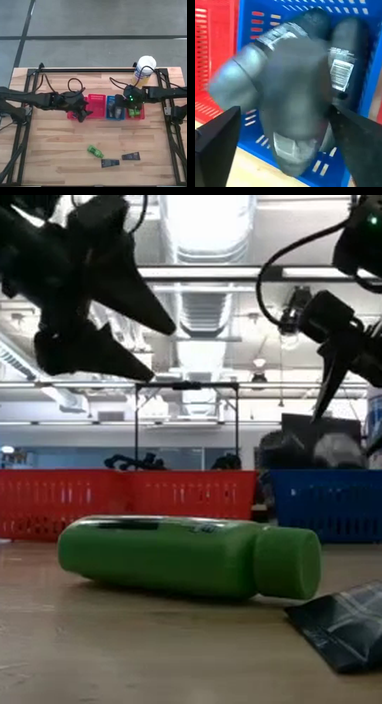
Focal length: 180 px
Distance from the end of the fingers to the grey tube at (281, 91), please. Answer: 2.1 cm
